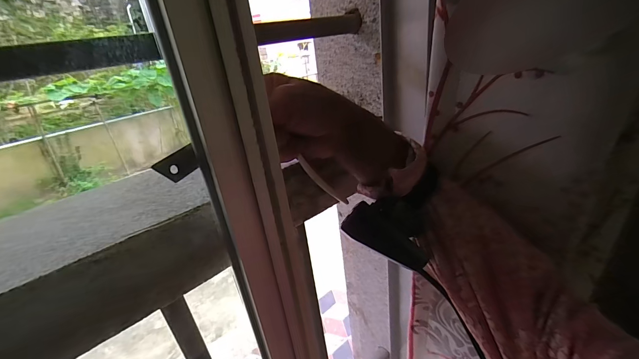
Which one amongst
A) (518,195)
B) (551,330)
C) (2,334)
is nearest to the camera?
(2,334)

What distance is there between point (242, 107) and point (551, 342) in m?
0.264

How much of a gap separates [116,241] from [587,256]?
0.390 metres

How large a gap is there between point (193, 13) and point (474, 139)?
0.732 feet

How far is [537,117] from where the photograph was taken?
0.217 meters

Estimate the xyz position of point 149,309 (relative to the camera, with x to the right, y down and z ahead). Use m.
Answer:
(-0.124, 0.095, 0.223)

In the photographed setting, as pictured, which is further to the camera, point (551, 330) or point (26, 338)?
point (551, 330)

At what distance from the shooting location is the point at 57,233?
0.727 feet

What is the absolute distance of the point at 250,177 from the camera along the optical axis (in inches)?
8.18

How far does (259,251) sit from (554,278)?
0.229 m

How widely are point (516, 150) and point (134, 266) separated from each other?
0.292m

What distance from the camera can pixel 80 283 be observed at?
0.636ft

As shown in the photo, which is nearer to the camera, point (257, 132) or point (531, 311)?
point (257, 132)

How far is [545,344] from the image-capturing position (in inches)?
8.49

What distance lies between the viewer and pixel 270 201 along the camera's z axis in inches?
8.70

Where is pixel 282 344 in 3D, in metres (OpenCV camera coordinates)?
(-0.033, 0.148, 0.275)

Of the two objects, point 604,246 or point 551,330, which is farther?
point 604,246

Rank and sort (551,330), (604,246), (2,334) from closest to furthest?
(2,334) < (551,330) < (604,246)

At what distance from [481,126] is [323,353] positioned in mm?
369

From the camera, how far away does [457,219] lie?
247mm

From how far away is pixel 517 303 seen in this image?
0.229 m

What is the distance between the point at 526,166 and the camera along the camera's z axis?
0.236 m

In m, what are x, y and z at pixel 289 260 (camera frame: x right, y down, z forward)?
(-0.025, 0.066, 0.248)
